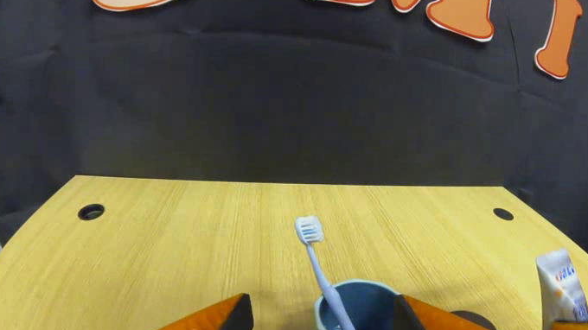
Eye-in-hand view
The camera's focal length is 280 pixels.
<question>Determine the distance from the spot at (149, 284) to the spot at (152, 176). (in cm) Round it. Reply in plain English.</question>
<answer>They're about 32 cm apart.</answer>
<question>Determine the distance from the spot at (168, 212) to the spot at (273, 53). (in cm) Round it. Reply in plain English.</question>
<answer>They're about 37 cm apart.</answer>
<question>Determine the distance from the spot at (402, 209) to the spot at (454, 221). (in cm) Round it. Reply in plain English.</question>
<answer>They're about 12 cm apart.</answer>
